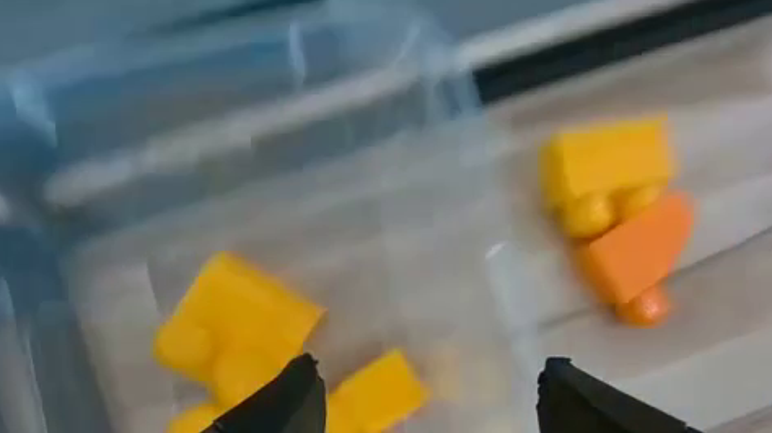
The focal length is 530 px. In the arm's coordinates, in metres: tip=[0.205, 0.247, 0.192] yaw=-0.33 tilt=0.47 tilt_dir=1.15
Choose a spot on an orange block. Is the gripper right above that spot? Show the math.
Orange block: pixel (629, 258)
Spot straight below the gripper: (391, 363)
Offset right in the image ≈ 0.131 m
Offset up in the image ≈ 0.056 m
Image right, in the arm's axes = (cos(yaw), sin(yaw)) = (cos(-0.33), sin(-0.33)) = (0.946, -0.324)
Image up, in the arm's axes = (-sin(yaw), cos(yaw)) = (0.324, 0.946)
Move = offset right · image right + offset up · image up = 0.131 · (0.946, -0.324) + 0.056 · (0.324, 0.946) = (0.142, 0.011) m
Goal = tip + move = (0.205, 0.247) + (0.142, 0.011) = (0.347, 0.258) m
Length of the move = √(0.142² + 0.011²) = 0.142 m
Lined up (within 0.02 m)? 0.142 ≥ 0.02, so no
